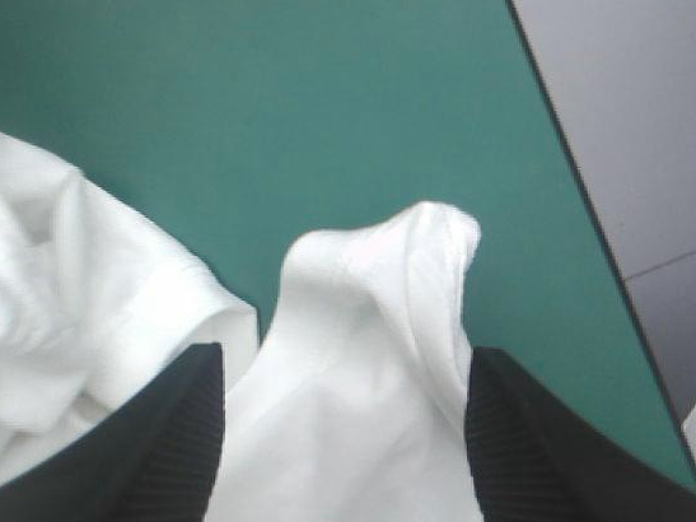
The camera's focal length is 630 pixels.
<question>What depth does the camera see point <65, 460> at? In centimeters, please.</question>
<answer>8.0 centimeters</answer>
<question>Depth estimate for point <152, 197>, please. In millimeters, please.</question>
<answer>226 millimeters</answer>
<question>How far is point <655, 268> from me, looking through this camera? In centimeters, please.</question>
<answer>23.0 centimeters</answer>
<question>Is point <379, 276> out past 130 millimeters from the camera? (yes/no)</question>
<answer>yes</answer>
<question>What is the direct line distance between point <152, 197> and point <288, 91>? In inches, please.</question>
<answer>2.5 inches</answer>
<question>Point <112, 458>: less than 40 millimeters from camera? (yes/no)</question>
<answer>no</answer>
